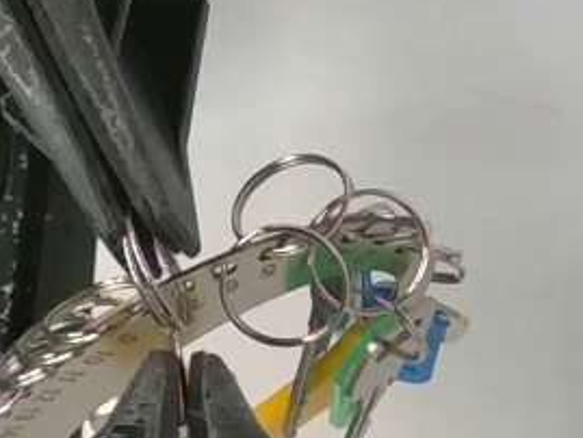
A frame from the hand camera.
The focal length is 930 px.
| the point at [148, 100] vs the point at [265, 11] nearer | The point at [148, 100]. |
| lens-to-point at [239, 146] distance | 48.9 centimetres. |
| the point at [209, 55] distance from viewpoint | 52.1 centimetres. |
